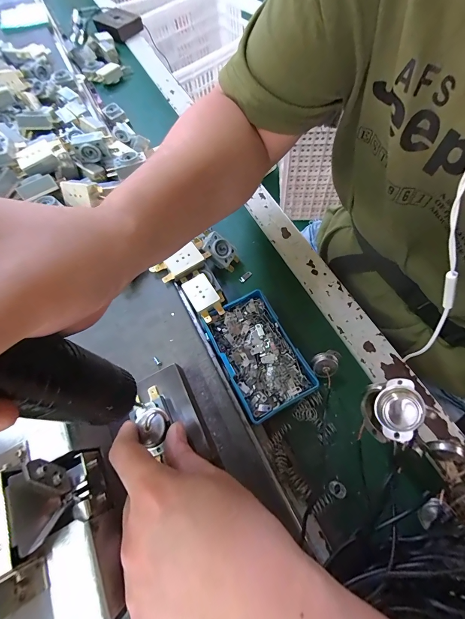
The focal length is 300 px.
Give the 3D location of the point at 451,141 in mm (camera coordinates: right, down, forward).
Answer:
(144, -112, 180)

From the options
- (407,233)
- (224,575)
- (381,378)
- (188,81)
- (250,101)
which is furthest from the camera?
(188,81)

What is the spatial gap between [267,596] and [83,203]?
0.360 m

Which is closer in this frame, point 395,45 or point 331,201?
point 395,45

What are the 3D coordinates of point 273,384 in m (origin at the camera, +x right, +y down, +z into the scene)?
(0.041, 0.069, 0.297)

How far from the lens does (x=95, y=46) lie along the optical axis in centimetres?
52.0

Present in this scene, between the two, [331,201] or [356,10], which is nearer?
[356,10]

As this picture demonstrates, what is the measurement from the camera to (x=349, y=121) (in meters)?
0.241

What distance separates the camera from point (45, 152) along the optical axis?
32.9cm

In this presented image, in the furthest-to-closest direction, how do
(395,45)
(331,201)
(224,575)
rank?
(331,201) > (395,45) > (224,575)

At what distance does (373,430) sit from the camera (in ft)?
0.587

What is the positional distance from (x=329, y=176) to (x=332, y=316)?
836mm

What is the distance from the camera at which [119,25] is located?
553 millimetres

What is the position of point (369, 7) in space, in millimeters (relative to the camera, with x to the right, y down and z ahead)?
(86, -188, 163)

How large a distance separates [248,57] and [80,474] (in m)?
0.322

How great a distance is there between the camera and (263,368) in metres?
0.305

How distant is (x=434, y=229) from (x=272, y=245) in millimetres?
174

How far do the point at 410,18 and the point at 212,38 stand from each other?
1.213 m

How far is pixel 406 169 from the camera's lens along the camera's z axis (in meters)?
0.211

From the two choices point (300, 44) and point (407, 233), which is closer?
point (300, 44)

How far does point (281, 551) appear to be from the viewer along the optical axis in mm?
149

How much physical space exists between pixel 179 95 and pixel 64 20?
1.845 feet

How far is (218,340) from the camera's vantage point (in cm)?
31.7
